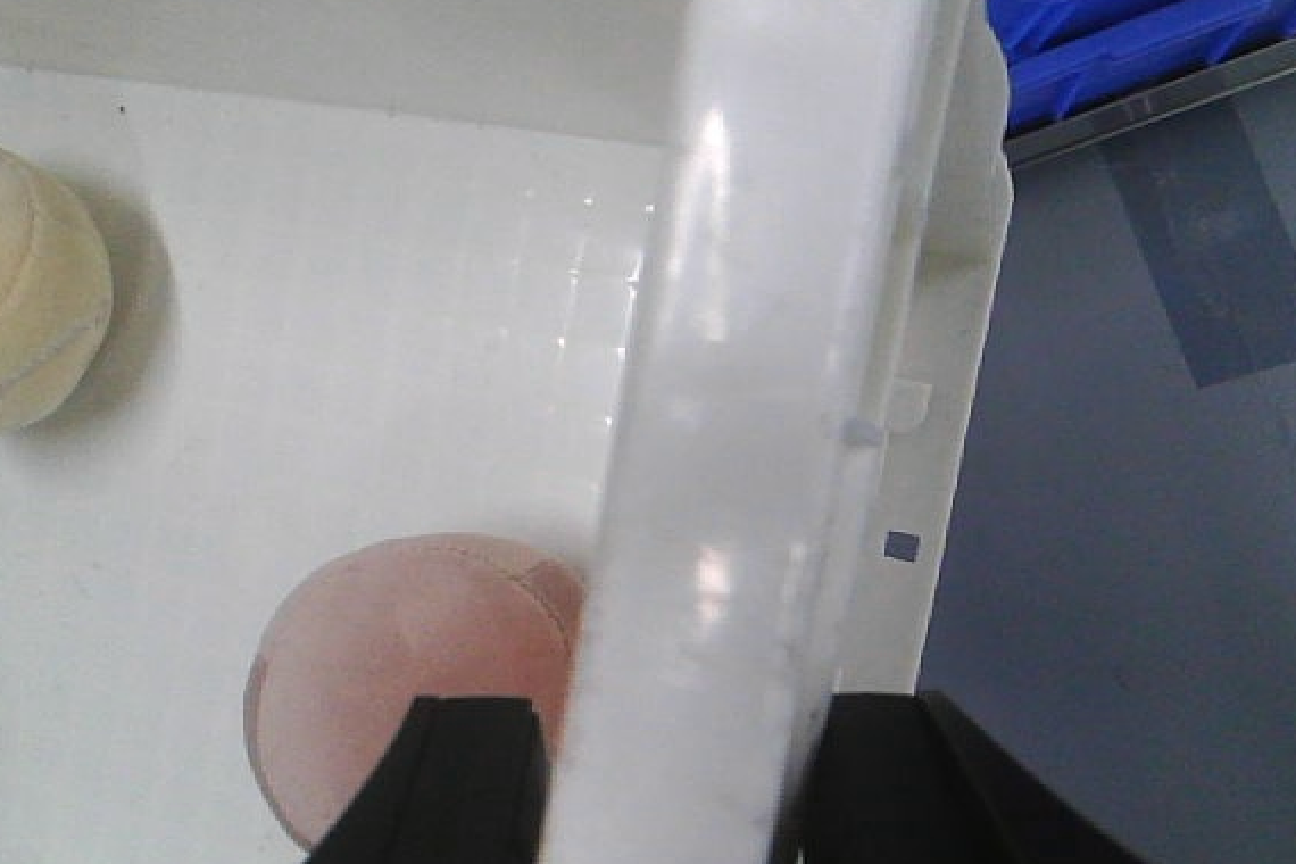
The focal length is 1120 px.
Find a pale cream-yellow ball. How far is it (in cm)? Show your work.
Position in the image: (30, 294)
Opposite edges: (29, 164), (29, 424)
Span in the image = 424 - 164 = 260 px
Physical span ≈ 7.4 cm
Depth = focal length * physical span / span in the image = 1120 * 7.4 / 260 = 31.9 cm
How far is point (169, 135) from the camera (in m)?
0.378
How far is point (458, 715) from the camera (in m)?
0.101
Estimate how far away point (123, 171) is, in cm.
38.7
